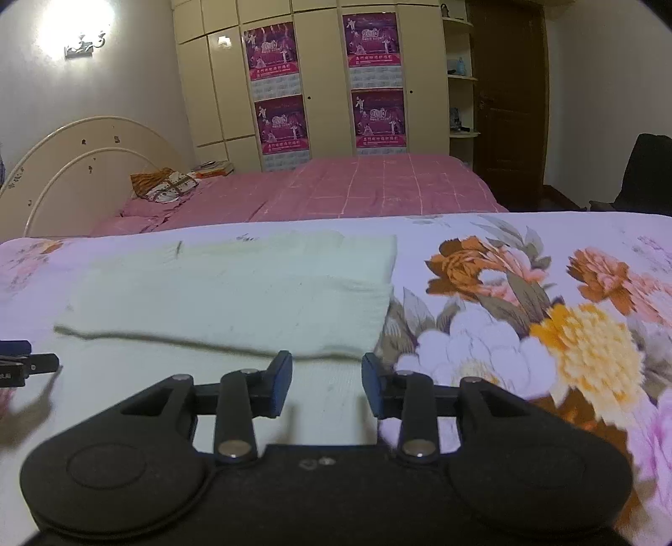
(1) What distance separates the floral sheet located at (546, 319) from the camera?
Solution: ~0.21 m.
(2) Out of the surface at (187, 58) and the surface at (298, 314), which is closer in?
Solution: The surface at (298, 314).
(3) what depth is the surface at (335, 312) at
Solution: ~0.26 m.
